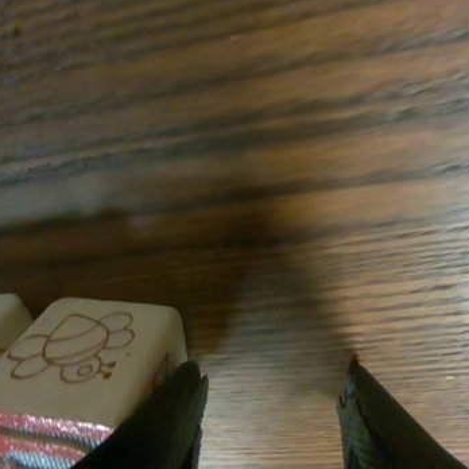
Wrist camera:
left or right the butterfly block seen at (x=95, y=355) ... left
